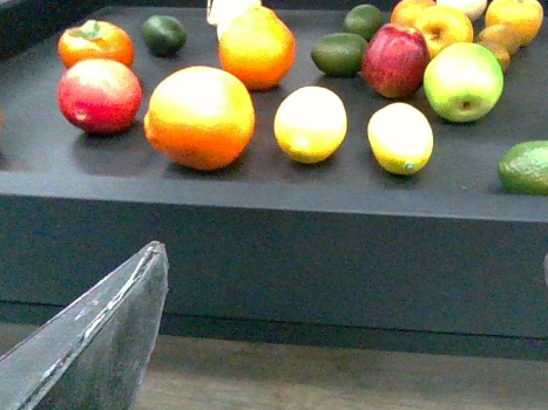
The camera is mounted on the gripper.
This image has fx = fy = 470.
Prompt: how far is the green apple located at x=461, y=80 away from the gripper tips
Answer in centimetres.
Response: Roughly 43.4 cm.

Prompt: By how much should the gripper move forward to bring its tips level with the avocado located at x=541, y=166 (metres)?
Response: Roughly 0.243 m.

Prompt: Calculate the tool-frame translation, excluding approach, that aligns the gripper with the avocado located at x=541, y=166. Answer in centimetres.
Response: 17.3 cm right; 12.4 cm down.

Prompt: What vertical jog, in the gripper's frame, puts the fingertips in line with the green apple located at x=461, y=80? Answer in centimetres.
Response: 10.8 cm down.

